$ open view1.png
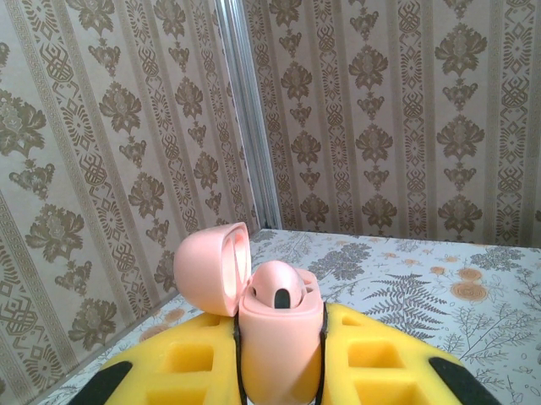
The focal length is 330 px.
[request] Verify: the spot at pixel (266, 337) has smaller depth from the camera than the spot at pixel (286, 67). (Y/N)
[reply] Y
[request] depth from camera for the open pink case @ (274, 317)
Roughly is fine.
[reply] roughly 7 cm
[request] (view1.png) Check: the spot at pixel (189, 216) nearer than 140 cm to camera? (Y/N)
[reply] Y
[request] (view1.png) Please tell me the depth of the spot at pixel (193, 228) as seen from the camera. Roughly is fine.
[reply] roughly 60 cm
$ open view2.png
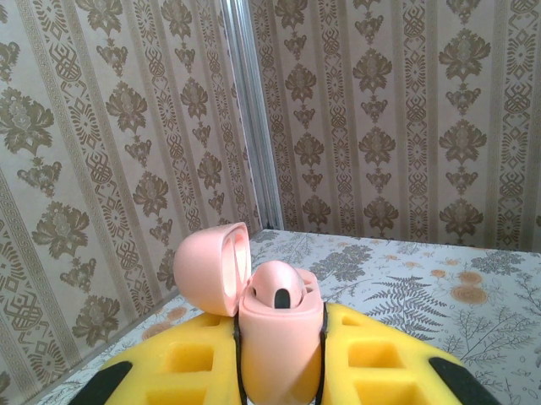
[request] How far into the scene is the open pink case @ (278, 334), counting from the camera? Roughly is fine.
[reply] roughly 7 cm
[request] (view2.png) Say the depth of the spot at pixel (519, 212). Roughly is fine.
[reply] roughly 53 cm
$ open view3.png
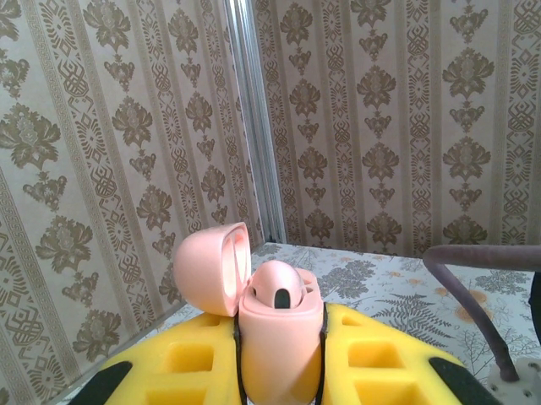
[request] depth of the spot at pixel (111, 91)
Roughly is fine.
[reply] roughly 46 cm
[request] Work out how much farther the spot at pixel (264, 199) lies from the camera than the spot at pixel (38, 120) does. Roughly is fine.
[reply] roughly 37 cm
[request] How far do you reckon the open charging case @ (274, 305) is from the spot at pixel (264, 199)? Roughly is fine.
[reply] roughly 69 cm
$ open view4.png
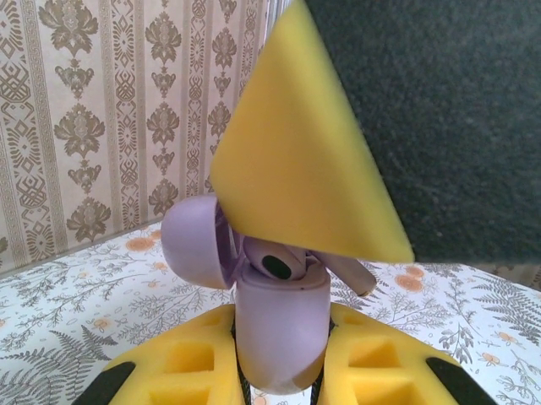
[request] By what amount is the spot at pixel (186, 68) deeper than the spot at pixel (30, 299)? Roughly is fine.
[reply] roughly 20 cm
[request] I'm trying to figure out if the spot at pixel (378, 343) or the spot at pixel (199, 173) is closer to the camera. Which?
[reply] the spot at pixel (378, 343)
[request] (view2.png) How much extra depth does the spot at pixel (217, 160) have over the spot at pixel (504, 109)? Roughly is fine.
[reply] roughly 16 cm
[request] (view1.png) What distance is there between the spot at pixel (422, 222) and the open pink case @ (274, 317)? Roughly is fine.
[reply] roughly 61 cm
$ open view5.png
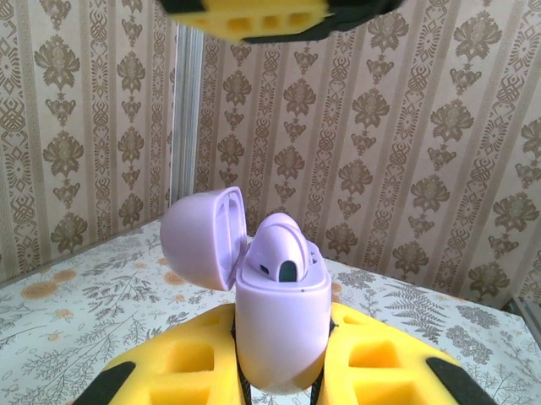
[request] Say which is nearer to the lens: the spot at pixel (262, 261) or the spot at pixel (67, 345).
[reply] the spot at pixel (262, 261)
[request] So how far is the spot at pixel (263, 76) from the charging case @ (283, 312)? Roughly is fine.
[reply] roughly 68 cm
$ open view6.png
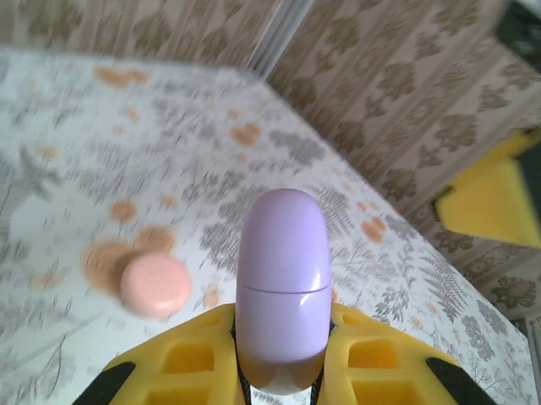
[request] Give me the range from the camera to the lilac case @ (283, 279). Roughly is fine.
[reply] roughly 6 cm
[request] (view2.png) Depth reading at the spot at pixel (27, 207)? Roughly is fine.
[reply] roughly 38 cm
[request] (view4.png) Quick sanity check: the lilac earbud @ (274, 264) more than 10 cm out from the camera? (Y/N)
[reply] N
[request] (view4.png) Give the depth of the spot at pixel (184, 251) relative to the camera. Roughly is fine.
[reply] roughly 6 cm
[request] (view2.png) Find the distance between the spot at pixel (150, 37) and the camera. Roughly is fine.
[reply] roughly 51 cm
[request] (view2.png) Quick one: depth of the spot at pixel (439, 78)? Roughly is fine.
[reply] roughly 53 cm
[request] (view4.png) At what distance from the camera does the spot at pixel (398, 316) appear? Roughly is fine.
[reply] roughly 42 cm
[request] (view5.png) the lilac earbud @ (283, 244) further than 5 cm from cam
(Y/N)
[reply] Y
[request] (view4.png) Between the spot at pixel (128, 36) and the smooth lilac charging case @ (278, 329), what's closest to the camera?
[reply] the smooth lilac charging case @ (278, 329)
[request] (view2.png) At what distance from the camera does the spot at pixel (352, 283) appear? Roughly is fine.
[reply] roughly 48 cm
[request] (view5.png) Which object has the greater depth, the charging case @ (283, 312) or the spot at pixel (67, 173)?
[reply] the spot at pixel (67, 173)
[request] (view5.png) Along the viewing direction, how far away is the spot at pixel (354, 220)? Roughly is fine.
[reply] roughly 68 cm
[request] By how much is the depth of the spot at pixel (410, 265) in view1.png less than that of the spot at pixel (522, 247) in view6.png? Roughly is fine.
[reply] 8 cm
